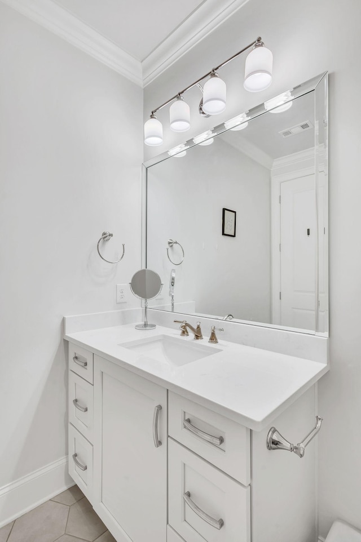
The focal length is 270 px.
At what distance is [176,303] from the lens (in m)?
1.78

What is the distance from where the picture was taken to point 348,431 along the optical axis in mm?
1047

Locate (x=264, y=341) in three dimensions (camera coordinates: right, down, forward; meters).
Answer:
(0.39, 0.33, 1.26)

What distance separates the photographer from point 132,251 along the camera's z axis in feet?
6.31

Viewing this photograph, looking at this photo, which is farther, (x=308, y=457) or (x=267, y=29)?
(x=267, y=29)

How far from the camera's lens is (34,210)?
4.80 feet

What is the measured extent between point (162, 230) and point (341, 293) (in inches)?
45.2

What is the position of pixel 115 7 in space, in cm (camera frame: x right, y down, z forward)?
(-35, -144, 148)

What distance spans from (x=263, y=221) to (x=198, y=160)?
1.99ft

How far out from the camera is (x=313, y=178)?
1.13 m

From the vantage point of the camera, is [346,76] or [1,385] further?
[1,385]

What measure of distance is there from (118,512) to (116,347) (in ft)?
2.15

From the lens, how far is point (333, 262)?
1099mm

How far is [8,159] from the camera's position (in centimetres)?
138

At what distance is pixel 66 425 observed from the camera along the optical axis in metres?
1.58

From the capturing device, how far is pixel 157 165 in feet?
6.23

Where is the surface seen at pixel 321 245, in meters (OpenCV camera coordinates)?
(0.58, -0.11, 1.11)

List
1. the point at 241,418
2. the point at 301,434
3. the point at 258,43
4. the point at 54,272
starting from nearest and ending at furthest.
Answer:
the point at 241,418 → the point at 301,434 → the point at 258,43 → the point at 54,272

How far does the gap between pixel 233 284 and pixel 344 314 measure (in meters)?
0.54

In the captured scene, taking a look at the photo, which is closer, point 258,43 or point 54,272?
point 258,43

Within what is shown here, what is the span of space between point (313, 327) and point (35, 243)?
4.68 feet

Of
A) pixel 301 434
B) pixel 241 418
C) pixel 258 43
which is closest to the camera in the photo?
pixel 241 418

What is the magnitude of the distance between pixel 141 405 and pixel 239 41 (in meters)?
1.78
